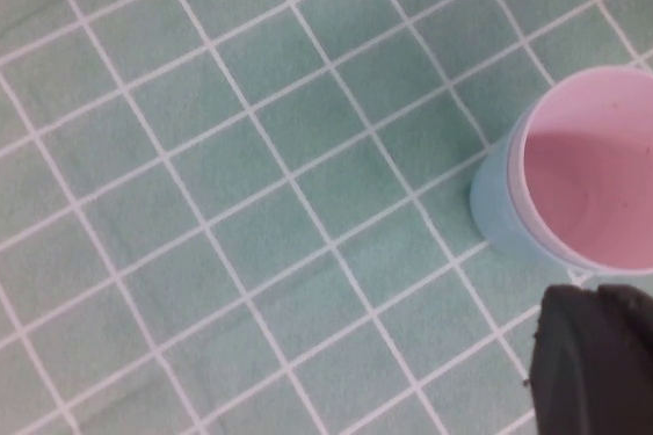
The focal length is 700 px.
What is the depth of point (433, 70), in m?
0.336
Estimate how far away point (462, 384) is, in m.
0.312
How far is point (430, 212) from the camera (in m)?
0.324
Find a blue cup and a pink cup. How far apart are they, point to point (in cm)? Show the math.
Blue cup: at (495, 215), depth: about 28.3 cm
Pink cup: at (609, 174), depth: about 30.3 cm
Gap in the image plane: about 5.5 cm
Depth gap = 30.3 - 28.3 = 2.0 cm
Total distance = sqrt(gap in the image plane^2 + depth gap^2) = sqrt(5.5^2 + 2.0^2) = 5.9 cm
